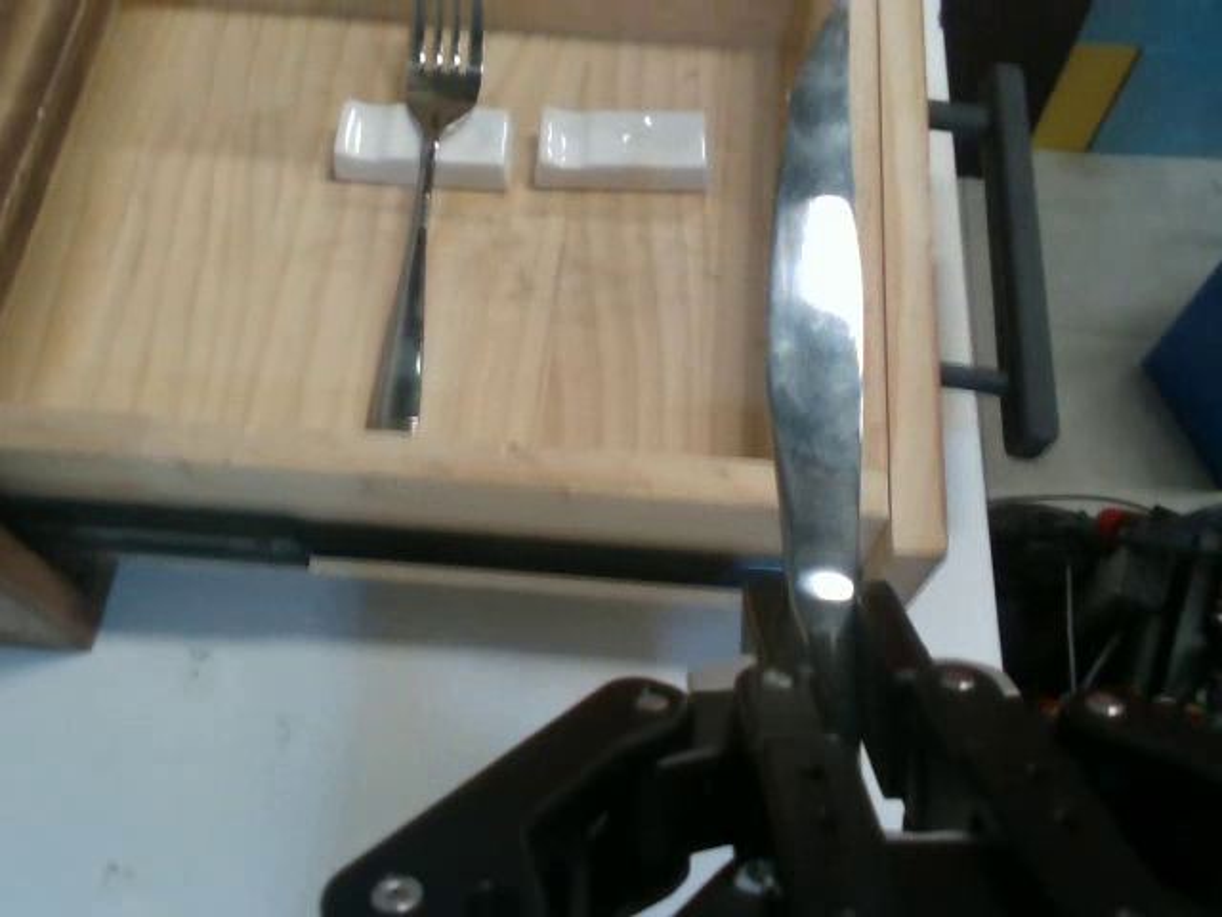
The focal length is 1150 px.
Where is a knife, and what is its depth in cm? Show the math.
Location: (816, 297)
Edge pixels: (768, 369), (861, 370)
Size in pixels = sqrt((861 - 768)^2 + (370 - 369)^2) = 93 px
Physical size ≈ 1.4 cm
Depth = focal length * physical size / size in pixels = 1150 * 1.4 / 93 = 17.3 cm
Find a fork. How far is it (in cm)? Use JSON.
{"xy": [443, 85], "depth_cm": 50.7}
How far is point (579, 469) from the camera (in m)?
0.360
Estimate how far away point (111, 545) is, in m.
0.399
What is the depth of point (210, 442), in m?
0.360
